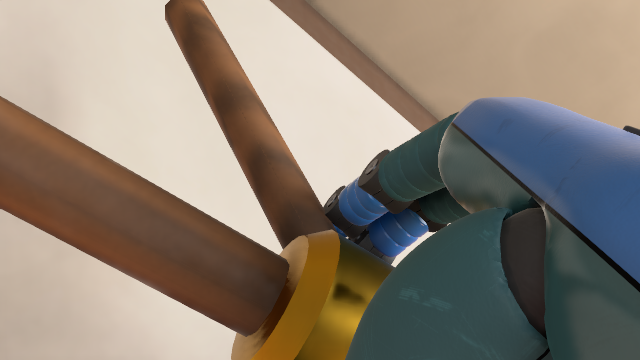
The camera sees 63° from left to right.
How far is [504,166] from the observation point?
9.8 cm

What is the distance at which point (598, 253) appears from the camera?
0.066 m

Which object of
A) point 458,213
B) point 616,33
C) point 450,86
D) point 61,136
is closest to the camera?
point 61,136

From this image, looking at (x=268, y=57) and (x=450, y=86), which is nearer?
(x=268, y=57)

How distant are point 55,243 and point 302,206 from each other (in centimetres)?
13.8

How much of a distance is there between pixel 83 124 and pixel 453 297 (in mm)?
262

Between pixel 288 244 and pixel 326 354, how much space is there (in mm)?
48

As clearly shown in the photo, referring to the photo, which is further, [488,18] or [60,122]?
[488,18]

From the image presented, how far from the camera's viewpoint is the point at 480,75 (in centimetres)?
193.3

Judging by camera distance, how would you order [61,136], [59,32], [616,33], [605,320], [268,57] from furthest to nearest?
[616,33], [268,57], [59,32], [61,136], [605,320]

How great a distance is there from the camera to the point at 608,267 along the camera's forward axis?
64mm

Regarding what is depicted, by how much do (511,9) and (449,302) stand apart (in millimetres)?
1867

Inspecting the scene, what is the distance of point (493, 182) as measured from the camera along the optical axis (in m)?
0.100

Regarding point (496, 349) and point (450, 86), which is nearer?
point (496, 349)

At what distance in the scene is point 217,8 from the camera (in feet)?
1.358

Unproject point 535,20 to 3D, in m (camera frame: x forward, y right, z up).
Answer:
(1.752, 0.716, 0.530)

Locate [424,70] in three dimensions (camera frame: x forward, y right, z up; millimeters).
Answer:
(1974, 391, 410)

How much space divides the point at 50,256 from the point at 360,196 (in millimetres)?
159

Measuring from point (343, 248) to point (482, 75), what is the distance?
1.917 m

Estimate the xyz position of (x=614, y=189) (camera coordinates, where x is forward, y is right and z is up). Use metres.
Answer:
(0.071, 0.040, -0.001)

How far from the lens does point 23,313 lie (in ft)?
0.751

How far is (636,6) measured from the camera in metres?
1.649

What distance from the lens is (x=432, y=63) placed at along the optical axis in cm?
194.7
